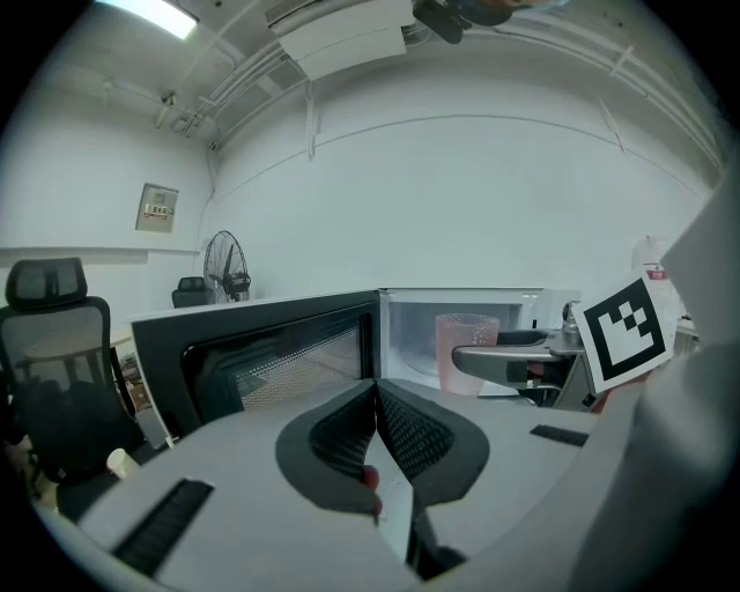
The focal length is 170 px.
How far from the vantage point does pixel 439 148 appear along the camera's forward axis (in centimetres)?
85.8

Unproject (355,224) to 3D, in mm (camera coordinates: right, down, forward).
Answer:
(-98, -449, 1068)

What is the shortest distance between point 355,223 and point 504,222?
0.887 metres

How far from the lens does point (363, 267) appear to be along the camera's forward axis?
1.071 metres

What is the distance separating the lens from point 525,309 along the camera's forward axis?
27.5 centimetres

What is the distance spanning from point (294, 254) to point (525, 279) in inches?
59.70

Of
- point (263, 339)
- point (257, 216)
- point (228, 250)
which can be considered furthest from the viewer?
point (257, 216)

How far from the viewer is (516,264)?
788mm

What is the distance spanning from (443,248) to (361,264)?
0.495m

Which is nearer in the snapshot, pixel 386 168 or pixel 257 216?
pixel 386 168

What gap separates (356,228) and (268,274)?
85.1cm

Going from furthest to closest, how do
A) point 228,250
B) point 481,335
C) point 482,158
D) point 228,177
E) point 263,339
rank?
1. point 228,177
2. point 228,250
3. point 482,158
4. point 481,335
5. point 263,339

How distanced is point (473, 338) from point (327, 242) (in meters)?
1.129

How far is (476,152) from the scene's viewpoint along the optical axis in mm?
789

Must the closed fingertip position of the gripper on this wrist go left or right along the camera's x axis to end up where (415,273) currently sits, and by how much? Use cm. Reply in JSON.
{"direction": "right", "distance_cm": 24.8}

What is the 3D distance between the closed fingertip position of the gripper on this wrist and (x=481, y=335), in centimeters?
12.2

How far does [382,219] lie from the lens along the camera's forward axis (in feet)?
3.321

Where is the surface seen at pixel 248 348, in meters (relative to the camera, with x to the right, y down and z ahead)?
(-0.103, 0.045, 0.126)

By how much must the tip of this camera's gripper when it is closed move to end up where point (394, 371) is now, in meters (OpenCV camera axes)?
(0.050, 0.133, 0.291)

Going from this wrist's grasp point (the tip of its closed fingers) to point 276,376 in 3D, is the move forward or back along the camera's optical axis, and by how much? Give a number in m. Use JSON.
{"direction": "forward", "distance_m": 0.050}

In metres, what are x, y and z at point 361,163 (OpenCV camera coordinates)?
(-0.065, -0.895, 1.023)

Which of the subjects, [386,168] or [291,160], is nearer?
[386,168]

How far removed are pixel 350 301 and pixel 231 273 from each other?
1.273 meters

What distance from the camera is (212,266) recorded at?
112.7 cm

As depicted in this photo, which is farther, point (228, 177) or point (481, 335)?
point (228, 177)

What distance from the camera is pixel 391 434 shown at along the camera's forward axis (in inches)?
3.36

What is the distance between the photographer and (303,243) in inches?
47.47
